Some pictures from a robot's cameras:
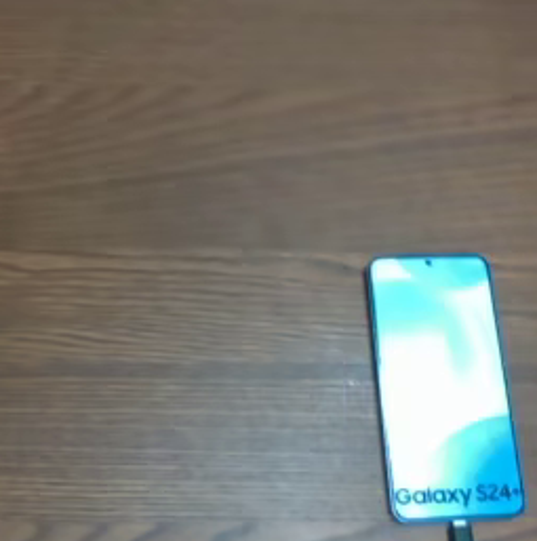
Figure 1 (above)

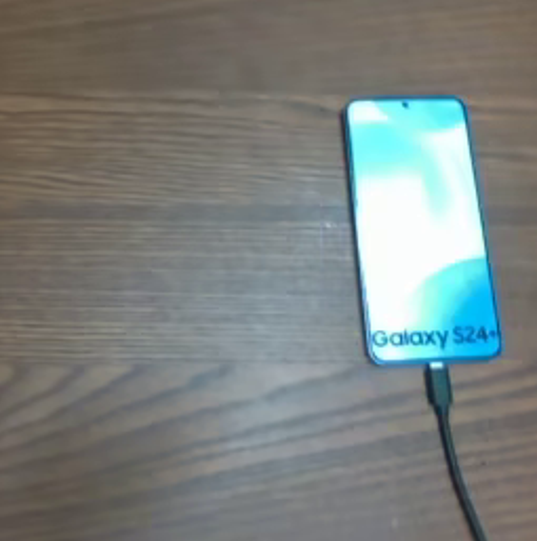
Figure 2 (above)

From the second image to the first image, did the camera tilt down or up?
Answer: Up
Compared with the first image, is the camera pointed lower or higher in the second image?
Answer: Lower
